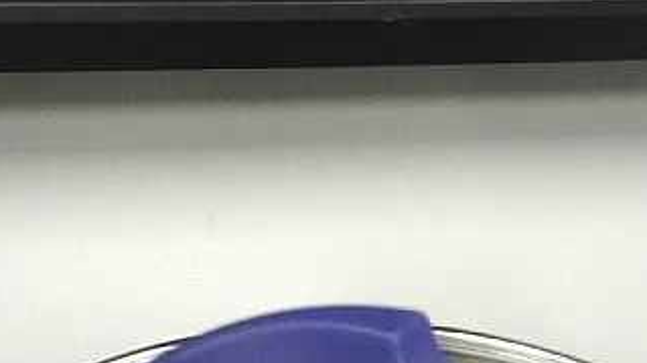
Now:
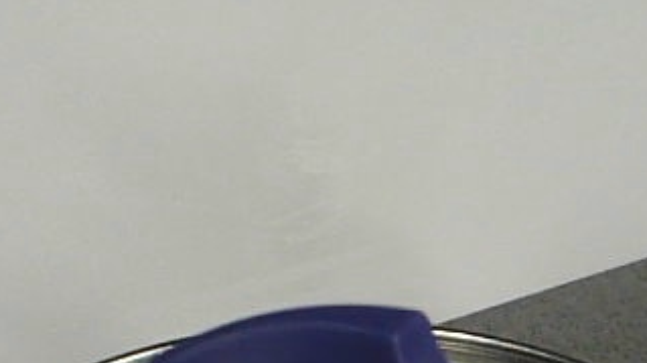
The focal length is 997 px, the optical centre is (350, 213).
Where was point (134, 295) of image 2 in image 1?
out of view
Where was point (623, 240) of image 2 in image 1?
out of view
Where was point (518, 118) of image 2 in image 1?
out of view
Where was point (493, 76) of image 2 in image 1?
out of view
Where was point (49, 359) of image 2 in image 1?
out of view
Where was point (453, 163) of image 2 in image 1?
out of view
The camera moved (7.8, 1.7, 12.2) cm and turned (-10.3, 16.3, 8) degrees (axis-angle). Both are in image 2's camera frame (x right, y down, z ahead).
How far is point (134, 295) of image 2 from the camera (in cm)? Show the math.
Match in image 1: out of view, so can't triangulate
Depth: about 40.6 cm
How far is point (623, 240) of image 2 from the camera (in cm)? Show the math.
Match in image 1: out of view, so can't triangulate
Depth: about 52.3 cm
